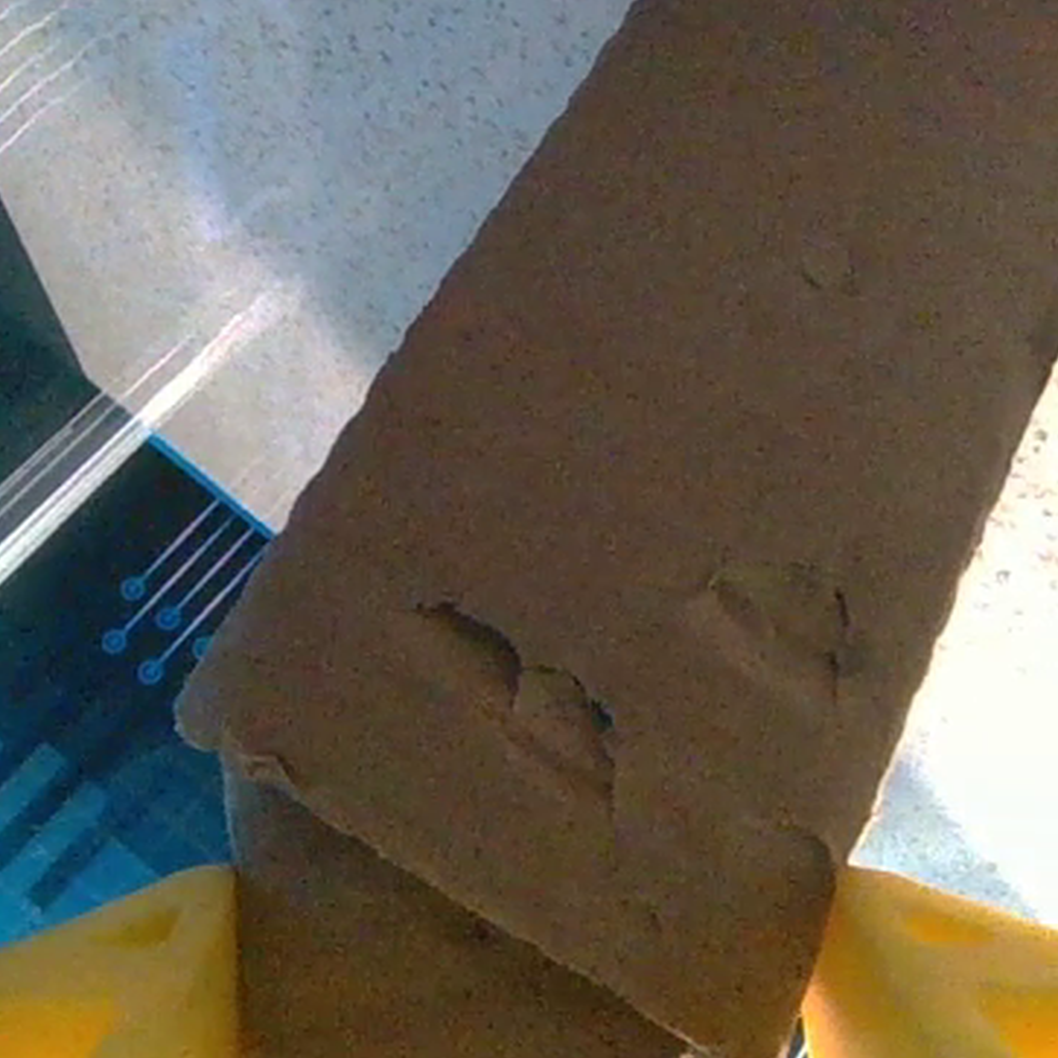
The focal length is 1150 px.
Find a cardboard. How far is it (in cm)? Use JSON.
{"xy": [590, 622], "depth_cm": 8.7}
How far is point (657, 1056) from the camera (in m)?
0.083
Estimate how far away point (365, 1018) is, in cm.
8.4
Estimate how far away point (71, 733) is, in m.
0.833
